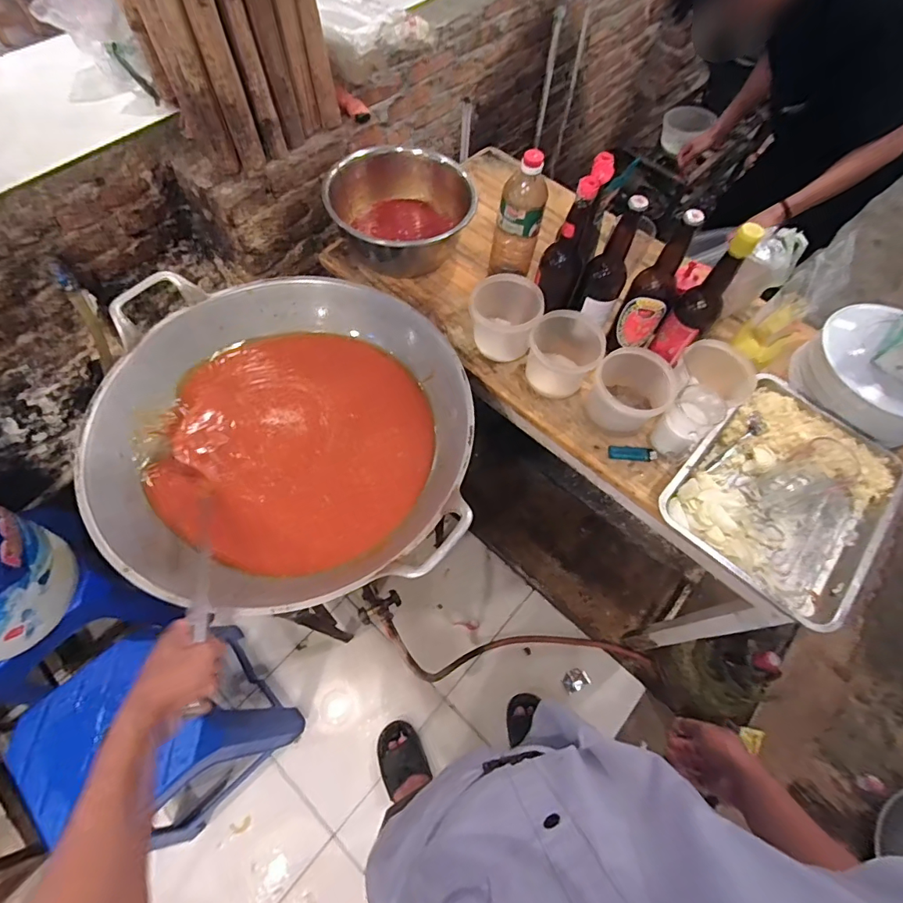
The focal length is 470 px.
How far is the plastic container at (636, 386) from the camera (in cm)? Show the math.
Endpoints: (587, 394), (676, 394)
True size ≈ 15.1 cm
Size in pixels = 676 - 587 = 89 px
Distance = focal length * true size / size in pixels = 470 * 15.1 / 89 = 79.7 cm
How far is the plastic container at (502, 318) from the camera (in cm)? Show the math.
Endpoints: (506, 273), (506, 363)
True size ≈ 16.4 cm
Size in pixels = 363 - 273 = 90 px
Distance = focal length * true size / size in pixels = 470 * 16.4 / 90 = 85.6 cm
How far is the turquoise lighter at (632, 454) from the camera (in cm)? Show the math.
Endpoints: (607, 452), (656, 455)
True size ≈ 8.3 cm
Size in pixels = sqrt((656 - 607)^2 + (455 - 452)^2) = 49 px
Distance = focal length * true size / size in pixels = 470 * 8.3 / 49 = 79.6 cm
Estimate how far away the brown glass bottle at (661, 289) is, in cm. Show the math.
Endpoints: (696, 209), (622, 347)
True size ≈ 25.7 cm
Size in pixels = sqrt((696 - 622)^2 + (347 - 209)^2) = 157 px
Distance = focal length * true size / size in pixels = 470 * 25.7 / 157 = 76.9 cm
